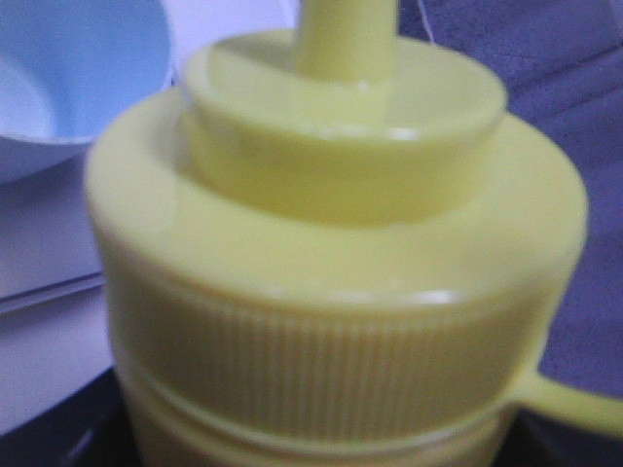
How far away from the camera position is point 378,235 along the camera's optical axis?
68 millimetres

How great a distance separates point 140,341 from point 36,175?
0.488 ft

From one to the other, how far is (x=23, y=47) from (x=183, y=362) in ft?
0.555

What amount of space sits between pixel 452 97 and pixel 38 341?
0.650 feet

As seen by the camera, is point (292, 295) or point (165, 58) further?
point (165, 58)

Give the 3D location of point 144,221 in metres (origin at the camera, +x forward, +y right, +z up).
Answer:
(0.067, -0.023, 0.000)

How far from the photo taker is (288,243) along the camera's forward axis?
0.064 metres

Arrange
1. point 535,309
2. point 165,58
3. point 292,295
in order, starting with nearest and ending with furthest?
point 292,295
point 535,309
point 165,58

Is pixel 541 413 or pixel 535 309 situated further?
pixel 535 309

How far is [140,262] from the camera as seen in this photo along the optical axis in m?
0.063

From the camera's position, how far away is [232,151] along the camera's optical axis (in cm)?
6.9

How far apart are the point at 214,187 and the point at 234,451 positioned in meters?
0.038

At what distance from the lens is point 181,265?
2.38 inches

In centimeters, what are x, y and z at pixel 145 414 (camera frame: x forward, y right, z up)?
(7.4, -2.5, -3.0)

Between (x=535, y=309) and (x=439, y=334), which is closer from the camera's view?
(x=439, y=334)

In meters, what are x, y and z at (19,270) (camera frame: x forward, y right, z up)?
(0.178, -0.106, -0.018)

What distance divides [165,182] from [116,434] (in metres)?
0.040

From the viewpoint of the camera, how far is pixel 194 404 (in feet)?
0.222

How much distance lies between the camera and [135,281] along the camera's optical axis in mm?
64

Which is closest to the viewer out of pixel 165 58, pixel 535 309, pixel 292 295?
pixel 292 295

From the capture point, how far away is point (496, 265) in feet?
0.254

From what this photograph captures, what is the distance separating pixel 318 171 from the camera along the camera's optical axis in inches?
2.61
